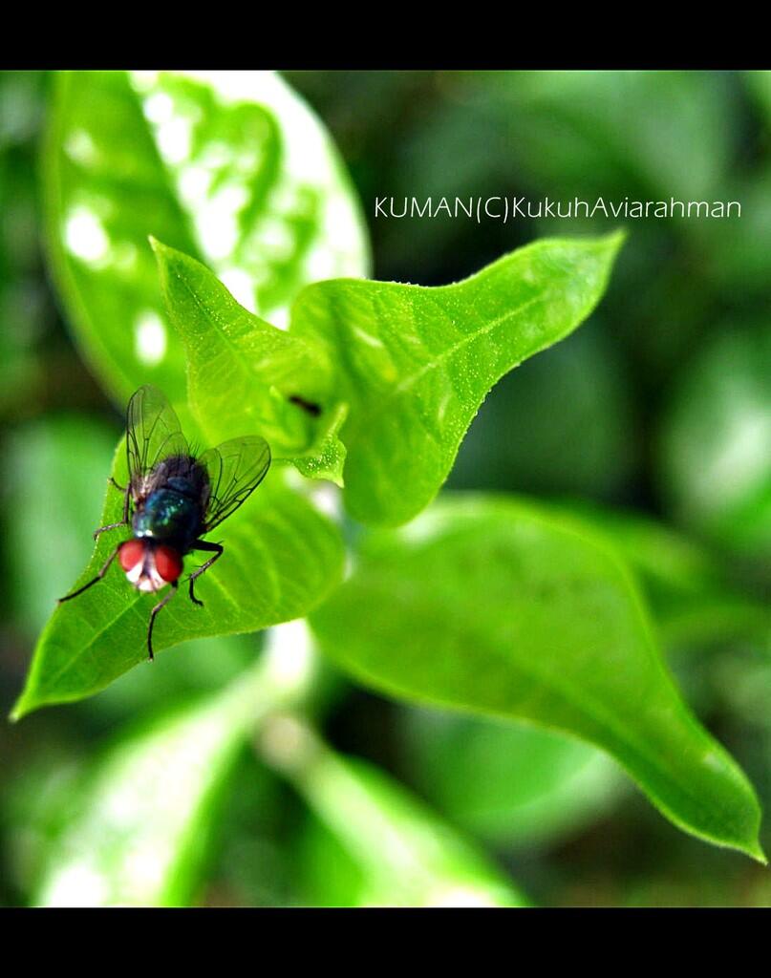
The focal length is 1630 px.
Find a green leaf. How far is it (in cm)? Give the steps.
Location: (534, 648)
Edge pixels: (370, 542), (758, 805)
Apparent size = √((758 − 370)² + (805 − 542)²) = 469 px
Real size ≈ 2.4 cm
Depth = focal length × real size ÷ apparent size = 1630 × 2.4 ÷ 469 = 8.3 cm
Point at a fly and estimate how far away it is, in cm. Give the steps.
Location: (175, 498)
Edge pixels: (150, 658), (173, 410)
Apparent size = √((173 − 150)² + (658 − 410)²) = 249 px
Real size ≈ 1.2 cm
Depth = focal length × real size ÷ apparent size = 1630 × 1.2 ÷ 249 = 7.9 cm
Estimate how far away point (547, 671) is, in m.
0.081
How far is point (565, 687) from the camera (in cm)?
8.0
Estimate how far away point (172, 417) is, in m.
0.081
